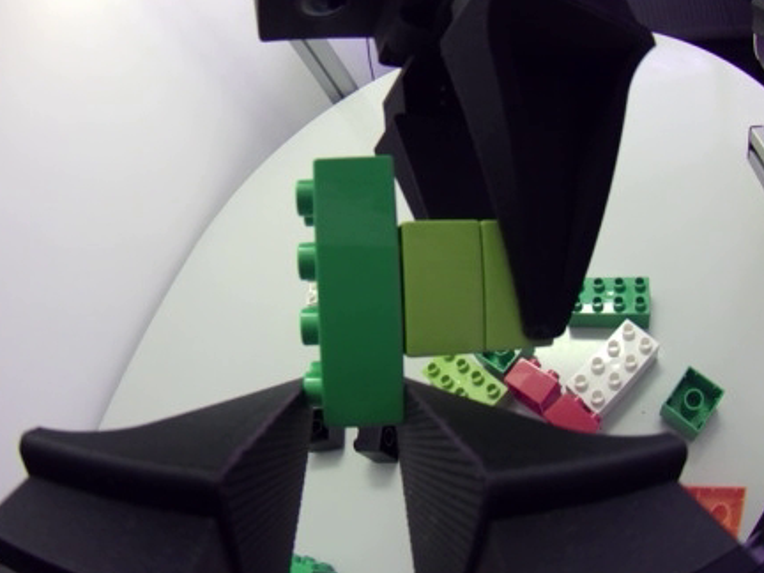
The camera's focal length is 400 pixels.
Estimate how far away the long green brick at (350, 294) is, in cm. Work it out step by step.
True size ≈ 7.1 cm
Endpoints: (347, 160), (354, 426)
Size in pixels = √((354 − 347)² + (426 − 160)²) = 266 px
Depth = focal length × true size / size in pixels = 400 × 7.1 / 266 = 10.7 cm
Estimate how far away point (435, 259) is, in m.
0.100
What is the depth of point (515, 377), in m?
0.232
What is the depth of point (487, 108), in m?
0.076
